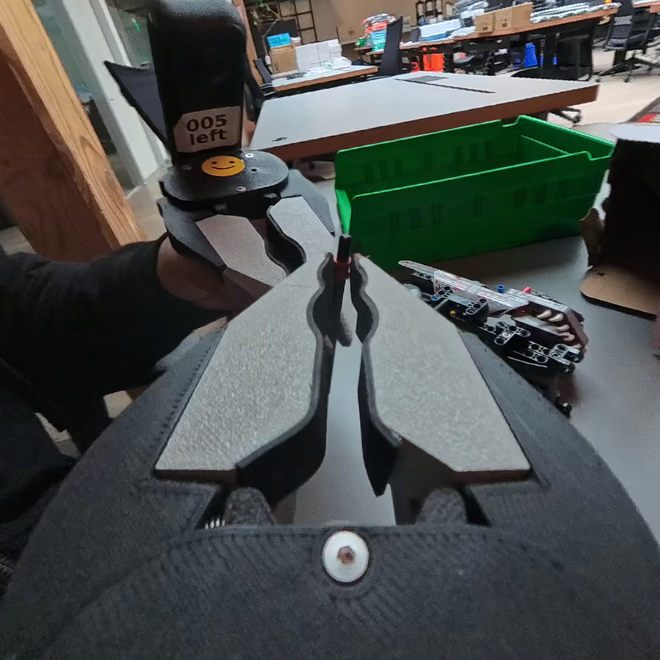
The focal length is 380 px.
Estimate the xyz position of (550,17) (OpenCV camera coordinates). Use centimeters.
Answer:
(157.4, -222.8, 244.9)

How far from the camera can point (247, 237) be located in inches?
7.62

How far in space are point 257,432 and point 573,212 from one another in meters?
0.474

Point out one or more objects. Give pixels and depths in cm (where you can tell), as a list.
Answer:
- model [505, 311]: 27.9 cm
- green bin [470, 183]: 37.8 cm
- red bush [342, 259]: 13.2 cm
- axle [339, 302]

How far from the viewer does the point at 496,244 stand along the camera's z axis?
436mm

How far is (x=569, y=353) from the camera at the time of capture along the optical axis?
234 millimetres

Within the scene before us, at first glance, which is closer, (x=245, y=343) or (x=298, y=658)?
(x=298, y=658)

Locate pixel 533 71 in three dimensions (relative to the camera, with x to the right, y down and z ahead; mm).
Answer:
(1677, -2143, 2884)

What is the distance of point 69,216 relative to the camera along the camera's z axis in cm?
83.9

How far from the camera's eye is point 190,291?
27.5 centimetres

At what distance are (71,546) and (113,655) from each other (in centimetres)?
1.9

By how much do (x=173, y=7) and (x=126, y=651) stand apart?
0.221 m

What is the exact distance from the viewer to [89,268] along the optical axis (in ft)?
1.192

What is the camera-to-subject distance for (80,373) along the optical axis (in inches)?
14.95

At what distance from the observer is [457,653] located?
0.045 metres

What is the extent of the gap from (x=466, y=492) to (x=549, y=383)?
0.218 metres

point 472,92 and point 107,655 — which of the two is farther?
point 472,92

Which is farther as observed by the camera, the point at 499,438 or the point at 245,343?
the point at 245,343
